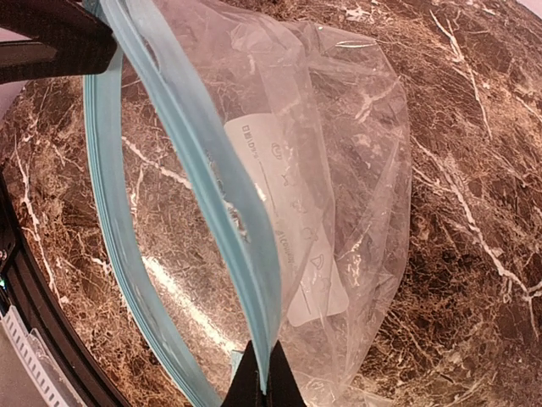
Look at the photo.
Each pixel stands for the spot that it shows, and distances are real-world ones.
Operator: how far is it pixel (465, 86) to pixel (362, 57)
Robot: 11.0cm
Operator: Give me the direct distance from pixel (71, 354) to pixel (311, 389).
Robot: 24.9cm
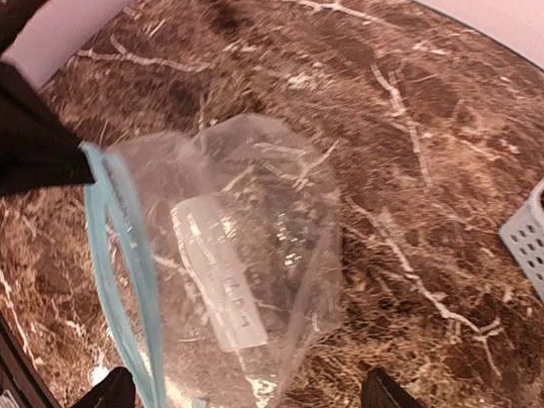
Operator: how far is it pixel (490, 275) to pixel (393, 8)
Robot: 38.0cm
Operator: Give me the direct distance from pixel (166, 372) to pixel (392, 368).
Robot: 20.3cm
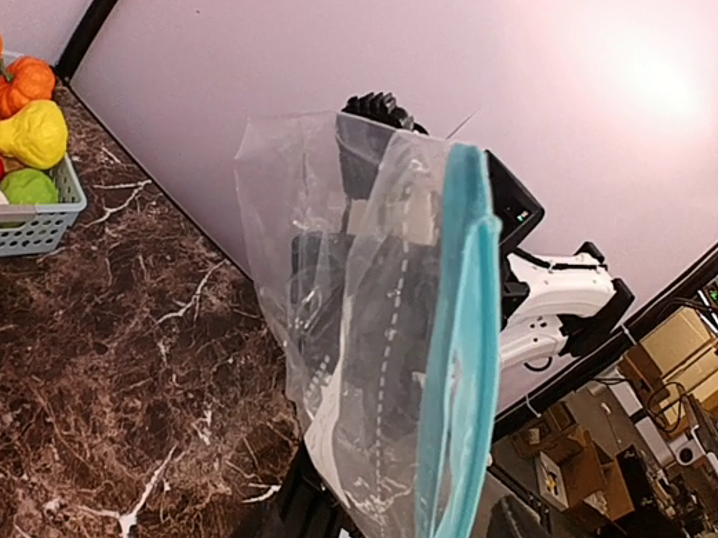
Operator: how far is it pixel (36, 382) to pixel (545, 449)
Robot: 324.4cm
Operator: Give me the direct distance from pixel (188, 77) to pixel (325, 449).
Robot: 69.9cm
